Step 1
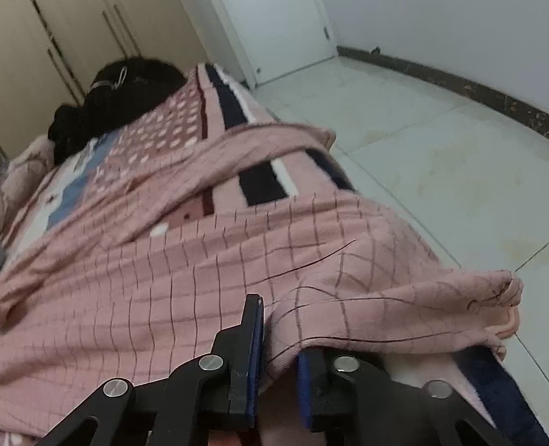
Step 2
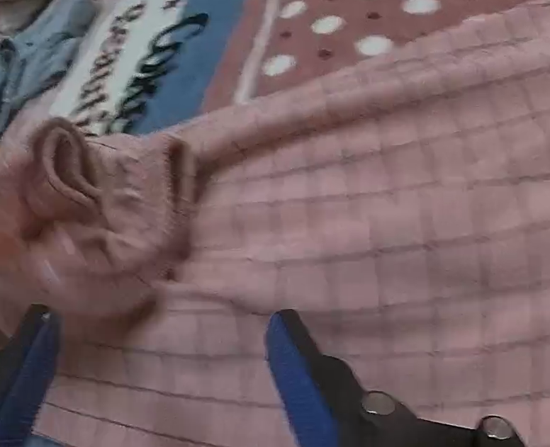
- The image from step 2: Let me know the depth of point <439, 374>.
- Maybe 11.9cm.
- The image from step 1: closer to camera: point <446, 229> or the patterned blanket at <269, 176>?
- The patterned blanket at <269, 176>, I think.
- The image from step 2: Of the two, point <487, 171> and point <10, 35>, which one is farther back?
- The farther one is point <10, 35>.
